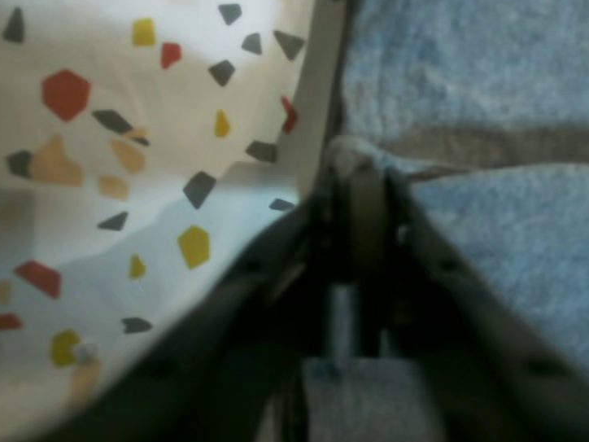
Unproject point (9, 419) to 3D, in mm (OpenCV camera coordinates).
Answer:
(-93, 66, 158)

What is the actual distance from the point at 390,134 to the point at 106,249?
0.104 meters

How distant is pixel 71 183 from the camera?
0.497 feet

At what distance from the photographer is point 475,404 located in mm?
64

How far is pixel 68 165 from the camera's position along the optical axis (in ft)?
0.494

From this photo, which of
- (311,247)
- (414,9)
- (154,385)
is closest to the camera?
(154,385)

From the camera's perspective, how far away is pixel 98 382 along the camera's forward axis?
167mm

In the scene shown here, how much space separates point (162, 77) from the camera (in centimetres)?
14.9

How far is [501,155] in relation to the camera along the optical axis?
15.9 cm

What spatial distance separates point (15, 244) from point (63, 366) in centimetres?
4.5

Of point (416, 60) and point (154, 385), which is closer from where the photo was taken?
point (154, 385)

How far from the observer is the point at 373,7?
143 mm

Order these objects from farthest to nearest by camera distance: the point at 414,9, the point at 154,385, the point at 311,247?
the point at 414,9 > the point at 311,247 > the point at 154,385

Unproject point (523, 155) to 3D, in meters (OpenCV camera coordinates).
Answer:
(0.089, -0.025, 0.161)

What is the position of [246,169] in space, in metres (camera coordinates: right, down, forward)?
(-0.016, -0.018, 0.159)

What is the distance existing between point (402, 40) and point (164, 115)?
0.268 ft

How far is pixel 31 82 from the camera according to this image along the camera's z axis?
0.470ft

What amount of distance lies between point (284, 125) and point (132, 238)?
0.212ft

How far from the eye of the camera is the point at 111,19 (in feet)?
0.468

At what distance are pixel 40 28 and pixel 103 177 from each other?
46 millimetres

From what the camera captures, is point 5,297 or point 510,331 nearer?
point 510,331

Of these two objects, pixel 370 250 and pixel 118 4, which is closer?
pixel 370 250

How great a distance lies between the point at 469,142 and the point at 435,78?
0.027m
